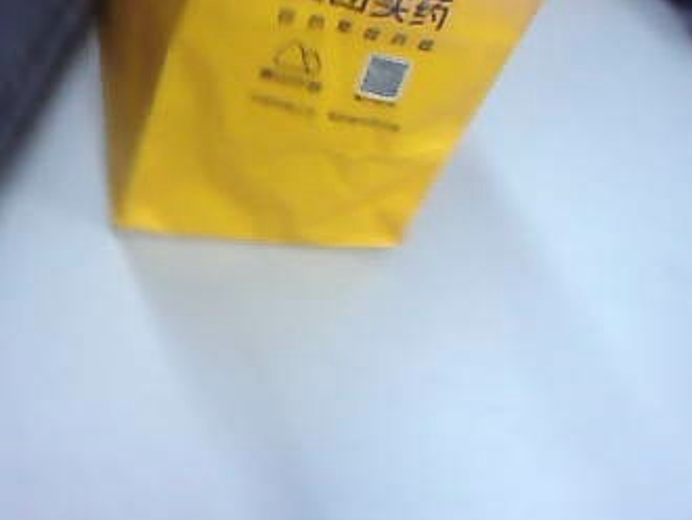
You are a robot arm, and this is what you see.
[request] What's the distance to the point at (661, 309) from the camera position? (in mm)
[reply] 360 mm.
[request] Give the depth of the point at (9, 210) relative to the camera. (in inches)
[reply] 11.3 in.
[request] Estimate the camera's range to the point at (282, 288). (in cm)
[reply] 30.2 cm.
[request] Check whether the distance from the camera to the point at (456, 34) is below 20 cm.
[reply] No.
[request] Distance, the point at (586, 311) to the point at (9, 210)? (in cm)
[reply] 19.6 cm.
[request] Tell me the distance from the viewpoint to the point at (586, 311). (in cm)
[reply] 34.4 cm.
